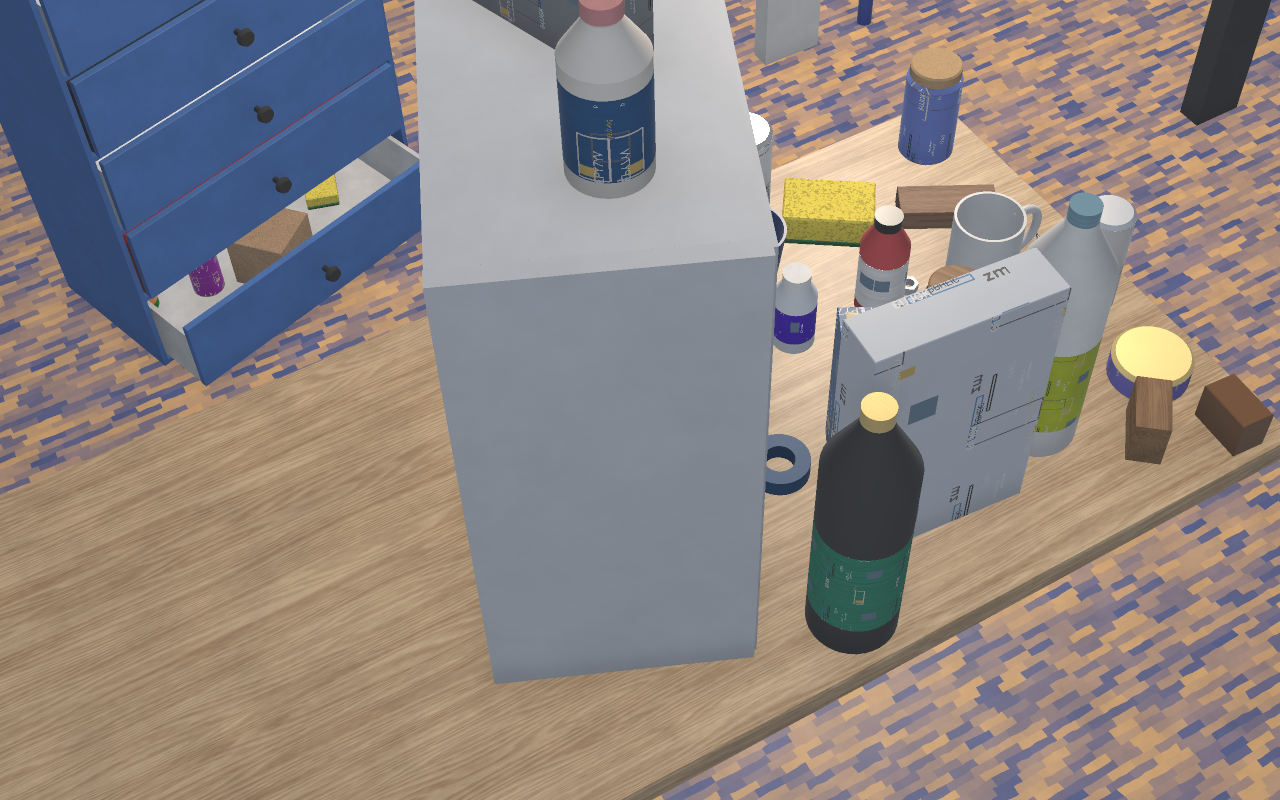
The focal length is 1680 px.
Q: Let me know the depth of the block at (1233, 414). Use centimetres. No need to be exact.
A: 167
Q: Depth check: is the bottle at (863, 529) in front of the spot at (782, 89) from the camera's point of view?
A: Yes.
Q: For this image, is the spot at (1257, 680) less than 400 cm away from the camera?
A: Yes.
Q: What is the direct line distance between the spot at (782, 89) and the block at (1233, 414), in centimetres? No need to be exact.
A: 165
Q: depth of the spot at (897, 316)
Use centimetres. No need to be exact.
A: 143
Q: So how far is the bottle at (863, 529) from the spot at (495, 493), in centimetres? No need to be exact.
A: 31
Q: Estimate depth: the spot at (495, 493). Use centimetres. No need to be exact.
A: 133
Q: Camera-wise, the spot at (599, 270) or the spot at (1156, 62), which is closer?
A: spot at (599, 270)
